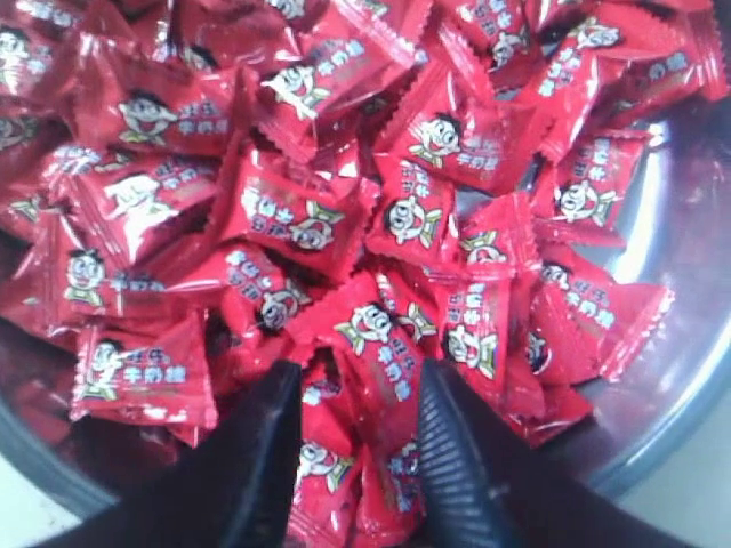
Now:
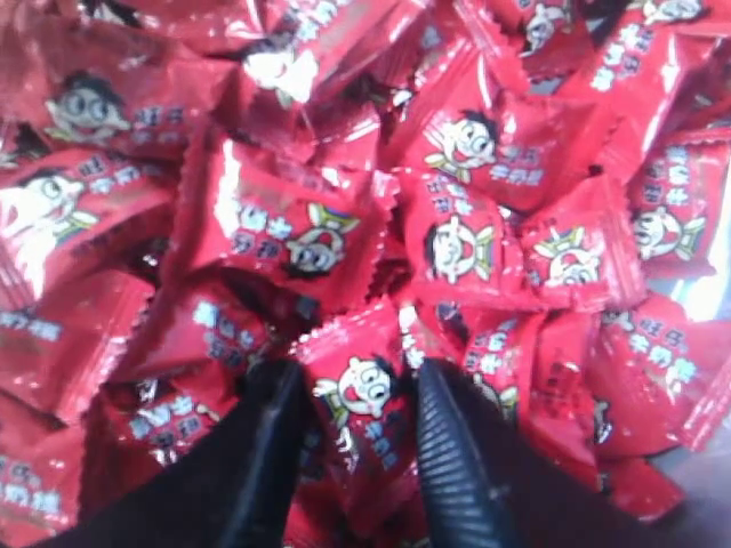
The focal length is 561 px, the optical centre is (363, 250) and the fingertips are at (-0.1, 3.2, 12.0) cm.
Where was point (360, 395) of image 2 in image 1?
[369, 327]
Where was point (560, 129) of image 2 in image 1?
[509, 127]
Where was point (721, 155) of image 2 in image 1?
[634, 149]
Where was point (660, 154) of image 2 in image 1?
[589, 141]
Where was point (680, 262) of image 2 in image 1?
[594, 226]
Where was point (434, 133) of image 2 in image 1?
[415, 129]
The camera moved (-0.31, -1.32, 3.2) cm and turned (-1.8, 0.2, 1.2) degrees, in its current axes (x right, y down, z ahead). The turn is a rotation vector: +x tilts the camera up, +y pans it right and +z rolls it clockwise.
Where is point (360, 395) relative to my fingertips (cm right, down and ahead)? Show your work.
In image 1: (369, 327)
Lens distortion: small
Corrected for the turn = (369, 327) rotated by (1.8, -0.2, -1.2) degrees = (368, 309)
Shift in y = 309 - 395 = -86 px
Pixels from centre = 309 - 250 = 59 px
Depth = (focal length · move down - pixels from centre · move ahead) / shift = (561 · (-1.32) - 59 · 3.2) / (-86) = (-740.52 - 188.8) / (-86) = -929.32 / (-86) = 10.8 cm
Right of the camera = (x - centre x) · depth / focal length = (360 - 363) · 10.8 / 561 = -0.1 cm
Down from the camera = (y - centre y) · depth / focal length = (395 - 250) · 10.8 / 561 = 2.8 cm
Offset = (right, down, depth) - fingertips = (-0.1, 2.8, 10.8) - (-0.1, 3.2, 12.0) = (0.0, -0.4, -1.2) cm
If I closed now, would that point be between the fingertips? yes
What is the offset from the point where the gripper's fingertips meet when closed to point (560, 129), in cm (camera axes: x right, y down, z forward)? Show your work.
In image 1: (509, 127)
Lens distortion: small
Corrected for the turn = (509, 127) rotated by (1.8, -0.2, -1.2) degrees = (505, 105)
Shift in x = 505 - 560 = -55 px
Pixels from centre = 505 - 363 = 142 px
Depth = (focal length · move right - pixels from centre · move ahead) / shift = (561 · (-0.31) - 142 · 3.2) / (-55) = (-173.91 - 454.4) / (-55) = -628.31 / (-55) = 11.4 cm
Right of the camera = (x - centre x) · depth / focal length = (560 - 363) · 11.4 / 561 = 4.0 cm
Down from the camera = (y - centre y) · depth / focal length = (129 - 250) · 11.4 / 561 = -2.5 cm
Offset = (right, down, depth) - fingertips = (4.0, -2.5, 11.4) - (-0.1, 3.2, 12.0) = (4.1, -5.7, -0.6) cm
If I closed now, would that point be between the fingertips? no
